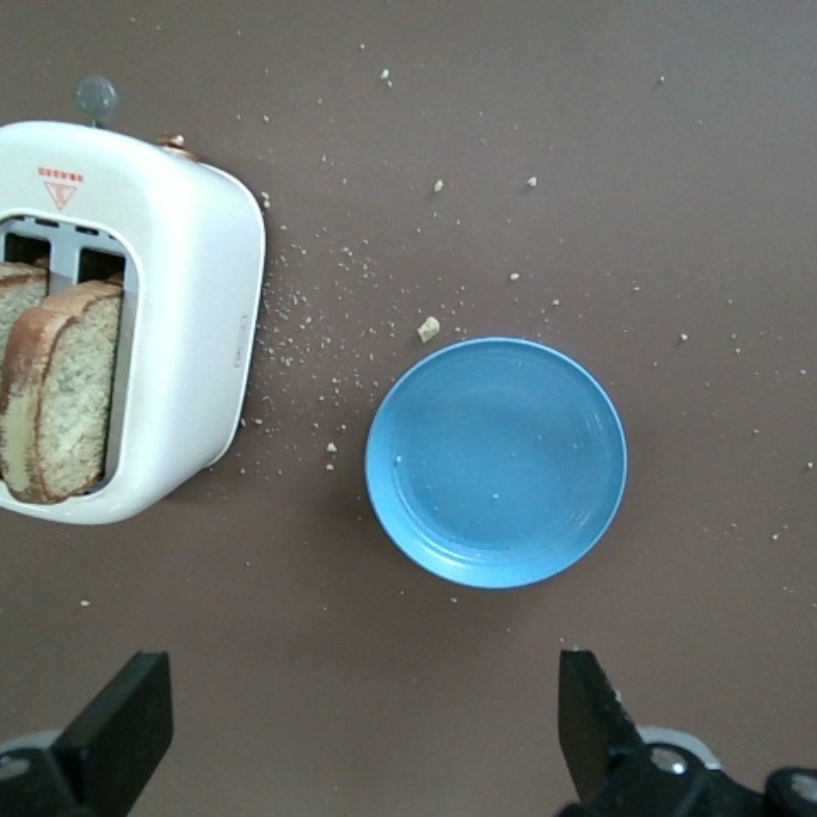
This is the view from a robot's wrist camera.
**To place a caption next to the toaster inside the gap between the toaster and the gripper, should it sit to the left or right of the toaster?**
right

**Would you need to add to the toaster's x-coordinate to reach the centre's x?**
yes

